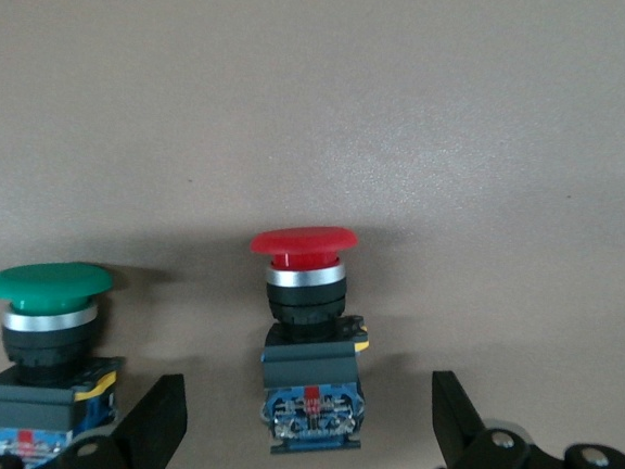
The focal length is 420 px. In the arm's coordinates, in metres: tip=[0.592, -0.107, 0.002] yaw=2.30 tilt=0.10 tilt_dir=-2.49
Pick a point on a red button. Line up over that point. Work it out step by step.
Red button: pixel (305, 324)
Where the gripper would land: (309, 380)
Gap right in the picture ≈ -0.001 m
Gap up in the picture ≈ 0.023 m
Picture right, in the arm's axes = (cos(yaw), sin(yaw)) = (cos(2.30), sin(2.30)) = (-0.666, 0.746)
Picture up, in the arm's axes = (-sin(yaw), cos(yaw)) = (-0.746, -0.666)
Move = gap right × picture right + gap up × picture up = -0.001 × (-0.666, 0.746) + 0.023 × (-0.746, -0.666) = (-0.016, -0.016) m
Target = tip + move = (0.592, -0.107) + (-0.016, -0.016) = (0.576, -0.123) m
Length of the move = √((-0.016)² + (-0.016)²) = 0.023 m
Lined up to begin with (within 0.02 m)? 0.023 ≥ 0.02, so no
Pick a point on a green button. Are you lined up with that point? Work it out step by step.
Green button: pixel (51, 329)
Where the gripper would land: (309, 380)
Gap right in the picture ≈ -0.091 m
Gap up in the picture ≈ 0.025 m
Picture right, in the arm's axes = (cos(yaw), sin(yaw)) = (cos(2.30), sin(2.30)) = (-0.666, 0.746)
Picture up, in the arm's axes = (-sin(yaw), cos(yaw)) = (-0.746, -0.666)
Move = gap right × picture right + gap up × picture up = -0.091 × (-0.666, 0.746) + 0.025 × (-0.746, -0.666) = (0.042, -0.085) m
Target = tip + move = (0.592, -0.107) + (0.042, -0.085) = (0.634, -0.192) m
Length of the move = √(0.042² + (-0.085)²) = 0.095 m
Lined up (within 0.02 m)? 0.095 ≥ 0.02, so no
